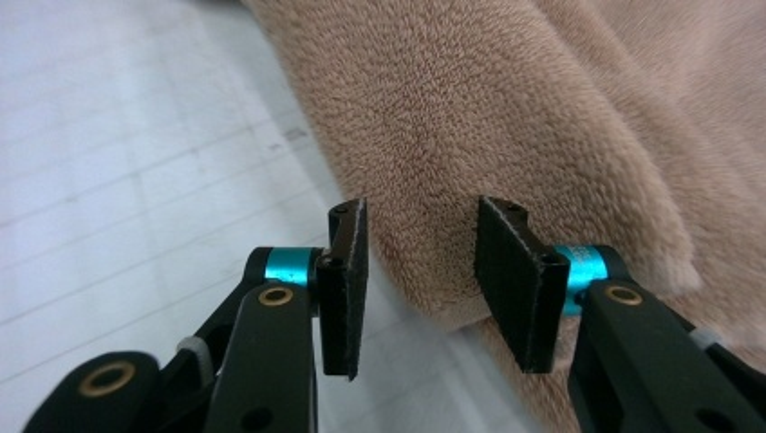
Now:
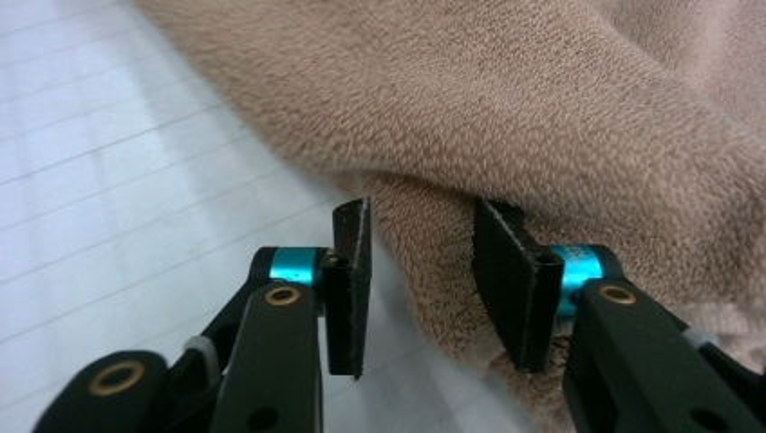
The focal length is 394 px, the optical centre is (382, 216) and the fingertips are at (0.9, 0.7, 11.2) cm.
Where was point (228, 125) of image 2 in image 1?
[260, 146]
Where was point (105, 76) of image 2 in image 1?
[144, 102]
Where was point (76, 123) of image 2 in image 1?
[116, 147]
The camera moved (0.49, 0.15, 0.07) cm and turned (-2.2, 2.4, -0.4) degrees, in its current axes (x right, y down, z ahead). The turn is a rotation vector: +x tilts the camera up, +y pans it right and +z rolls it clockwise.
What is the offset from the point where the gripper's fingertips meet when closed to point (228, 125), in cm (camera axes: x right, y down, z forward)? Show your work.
In image 1: (260, 146)
Lens distortion: small
Without the rotation = (260, 146) rotated by (2.2, -2.4, 0.4) degrees = (241, 128)
Parallax in x = 241 - 228 = 13 px
Pixels from centre = 241 - 382 = -141 px
Depth = (focal length × move right - pixels from centre × move ahead) / parallax = (394 × 0.49 - (-141) × 0.07) / 13 = (193.06 - (-9.87)) / 13 = 202.93 / 13 = 15.6 cm
Right of the camera = (x - centre x) × depth / focal length = (228 - 382) × 15.6 / 394 = -6.1 cm
Down from the camera = (y - centre y) × depth / focal length = (125 - 216) × 15.6 / 394 = -3.6 cm
Offset = (right, down, depth) - fingertips = (-6.1, -3.6, 15.6) - (0.9, 0.7, 11.2) = (-7.0, -4.3, 4.4) cm
Between the fingers? no
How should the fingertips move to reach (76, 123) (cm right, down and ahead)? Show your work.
In image 1: (116, 147)
Lens distortion: small
Without the rotation = (116, 147) rotated by (2.2, -2.4, 0.4) degrees = (90, 127)
Parallax in x = 90 - 76 = 14 px
Pixels from centre = 90 - 382 = -292 px
Depth = (focal length × move right - pixels from centre × move ahead) / parallax = (394 × 0.49 - (-292) × 0.07) / 14 = (193.06 - (-20.44)) / 14 = 213.5 / 14 = 15.2 cm
Right of the camera = (x - centre x) × depth / focal length = (76 - 382) × 15.2 / 394 = -11.8 cm
Down from the camera = (y - centre y) × depth / focal length = (123 - 216) × 15.2 / 394 = -3.6 cm
Offset = (right, down, depth) - fingertips = (-11.8, -3.6, 15.2) - (0.9, 0.7, 11.2) = (-12.7, -4.3, 4.0) cm
Between the fingers? no
